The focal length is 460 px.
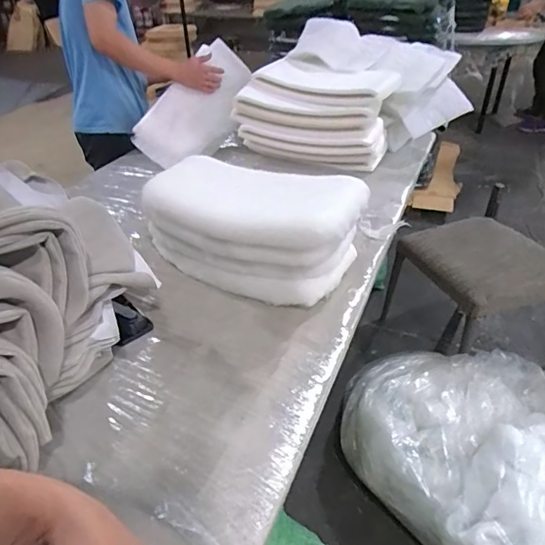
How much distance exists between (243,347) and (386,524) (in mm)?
820

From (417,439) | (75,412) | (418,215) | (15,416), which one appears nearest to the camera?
(15,416)

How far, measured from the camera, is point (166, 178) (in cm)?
102.9

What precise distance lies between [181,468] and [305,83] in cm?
119.2

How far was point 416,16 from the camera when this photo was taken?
6.752 ft

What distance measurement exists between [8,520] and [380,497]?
118.0 centimetres

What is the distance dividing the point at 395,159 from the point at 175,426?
116.9cm

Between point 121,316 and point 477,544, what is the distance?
919 millimetres

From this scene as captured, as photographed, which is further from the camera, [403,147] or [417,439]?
[403,147]

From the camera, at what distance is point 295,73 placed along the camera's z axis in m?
1.456

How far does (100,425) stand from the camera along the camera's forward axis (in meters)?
0.752

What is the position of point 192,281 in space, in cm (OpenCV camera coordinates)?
(-18.2, 1.8, 102.9)

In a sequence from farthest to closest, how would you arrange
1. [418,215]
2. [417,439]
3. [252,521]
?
[418,215] > [417,439] > [252,521]

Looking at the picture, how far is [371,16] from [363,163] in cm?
113.6

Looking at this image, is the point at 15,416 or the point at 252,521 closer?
the point at 15,416

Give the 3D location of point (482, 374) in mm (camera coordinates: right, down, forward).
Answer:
(653, 314, 1453)

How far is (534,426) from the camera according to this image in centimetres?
125.3

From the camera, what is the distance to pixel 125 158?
1.602 meters

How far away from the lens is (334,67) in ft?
4.882

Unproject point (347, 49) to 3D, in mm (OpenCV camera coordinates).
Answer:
(256, -766, 1524)

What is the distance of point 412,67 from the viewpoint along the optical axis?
4.894 feet

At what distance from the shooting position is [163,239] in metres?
1.045

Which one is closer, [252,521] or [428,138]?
[252,521]
